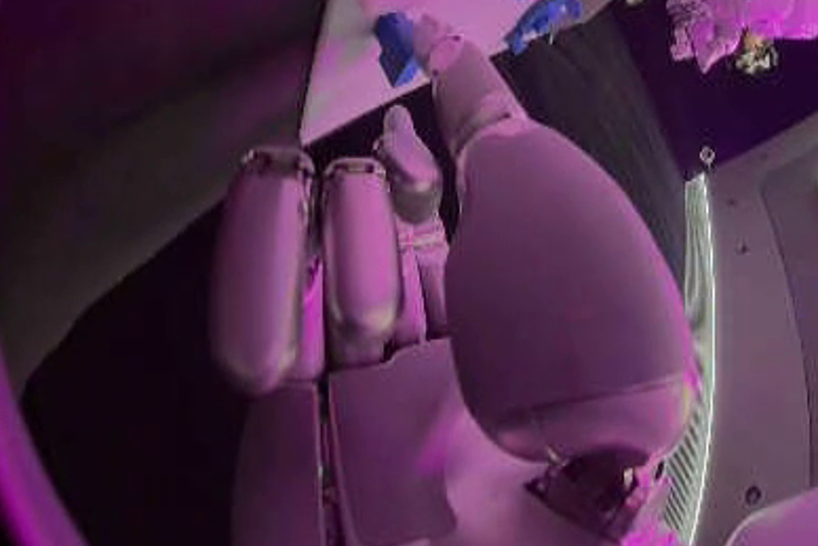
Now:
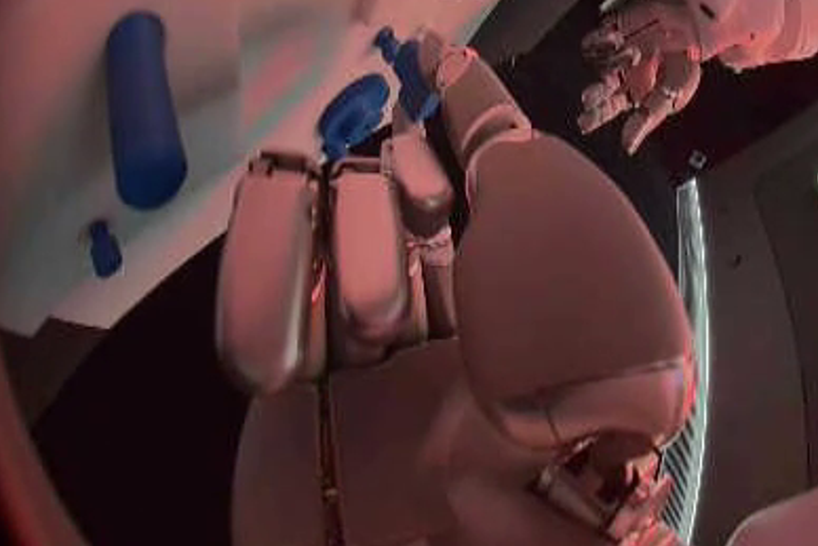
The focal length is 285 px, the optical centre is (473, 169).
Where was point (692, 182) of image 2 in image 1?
[701, 177]
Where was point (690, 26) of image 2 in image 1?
[734, 3]
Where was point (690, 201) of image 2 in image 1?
[699, 196]
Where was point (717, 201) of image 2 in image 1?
[725, 194]
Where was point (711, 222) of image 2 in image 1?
[719, 213]
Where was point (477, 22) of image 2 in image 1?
out of view
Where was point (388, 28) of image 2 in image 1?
out of view
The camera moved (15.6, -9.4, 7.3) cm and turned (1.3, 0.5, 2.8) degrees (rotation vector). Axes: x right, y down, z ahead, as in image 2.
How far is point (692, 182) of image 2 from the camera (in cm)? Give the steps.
Same point in image 1: (701, 177)
Lens distortion: too large to triangulate
Depth by eye ≈ 219.6 cm
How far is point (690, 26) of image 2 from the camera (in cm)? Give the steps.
Same point in image 1: (734, 3)
Lens distortion: too large to triangulate
Depth by eye ≈ 22.0 cm
